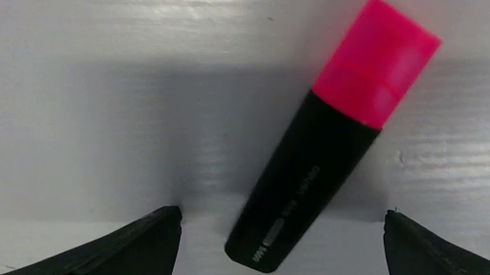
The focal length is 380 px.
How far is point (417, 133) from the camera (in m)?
0.138
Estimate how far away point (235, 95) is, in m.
0.129
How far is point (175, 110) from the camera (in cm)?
13.0
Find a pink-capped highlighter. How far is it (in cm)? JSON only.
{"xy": [385, 52], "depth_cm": 11.0}
